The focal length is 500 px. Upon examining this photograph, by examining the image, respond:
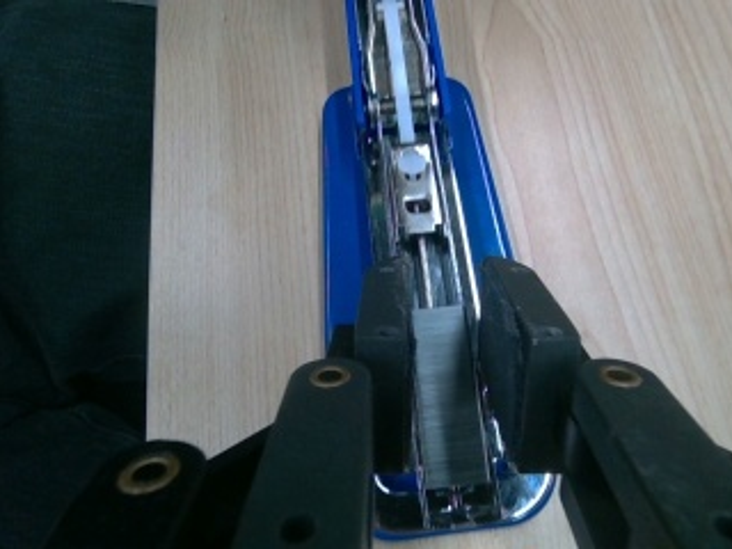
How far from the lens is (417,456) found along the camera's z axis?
91mm

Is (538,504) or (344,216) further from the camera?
(344,216)

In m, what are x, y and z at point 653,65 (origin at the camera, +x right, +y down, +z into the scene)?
(0.102, -0.074, 0.168)

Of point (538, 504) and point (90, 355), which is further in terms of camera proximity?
point (90, 355)

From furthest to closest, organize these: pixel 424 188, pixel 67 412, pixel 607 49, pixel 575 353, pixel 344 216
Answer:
pixel 67 412 > pixel 607 49 > pixel 344 216 > pixel 424 188 > pixel 575 353

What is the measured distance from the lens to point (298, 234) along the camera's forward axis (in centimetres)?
15.9

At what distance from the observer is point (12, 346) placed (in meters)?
0.229

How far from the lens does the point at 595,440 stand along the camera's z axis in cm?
6.0

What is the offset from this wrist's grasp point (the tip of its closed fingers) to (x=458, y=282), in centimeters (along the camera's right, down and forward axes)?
(0.4, -0.5, 0.4)

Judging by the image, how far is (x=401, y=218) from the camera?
124 mm

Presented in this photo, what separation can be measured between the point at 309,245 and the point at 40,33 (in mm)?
187

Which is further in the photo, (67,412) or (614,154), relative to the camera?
(67,412)

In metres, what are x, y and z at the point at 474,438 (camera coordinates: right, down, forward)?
(0.021, 0.031, 0.093)

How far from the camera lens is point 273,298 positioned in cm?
15.3

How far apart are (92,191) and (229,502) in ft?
0.686

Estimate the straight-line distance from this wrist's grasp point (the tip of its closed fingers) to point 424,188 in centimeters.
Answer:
3.1

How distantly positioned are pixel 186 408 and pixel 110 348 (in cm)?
12.6

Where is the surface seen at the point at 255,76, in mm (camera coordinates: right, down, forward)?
(-39, -70, 179)

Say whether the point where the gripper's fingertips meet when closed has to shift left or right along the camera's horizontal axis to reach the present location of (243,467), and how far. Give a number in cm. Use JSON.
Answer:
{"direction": "left", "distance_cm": 3.4}

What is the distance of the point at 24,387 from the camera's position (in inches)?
9.31

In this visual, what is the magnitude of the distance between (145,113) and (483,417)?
213 millimetres

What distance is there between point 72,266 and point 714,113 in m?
0.265

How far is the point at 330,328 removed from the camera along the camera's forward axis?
0.139 m

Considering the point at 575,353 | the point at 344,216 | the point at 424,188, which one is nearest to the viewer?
the point at 575,353

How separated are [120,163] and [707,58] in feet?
0.795

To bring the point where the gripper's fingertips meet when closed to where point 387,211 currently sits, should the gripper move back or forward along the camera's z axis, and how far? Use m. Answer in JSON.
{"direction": "forward", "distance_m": 0.020}

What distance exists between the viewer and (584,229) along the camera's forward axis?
0.496 feet
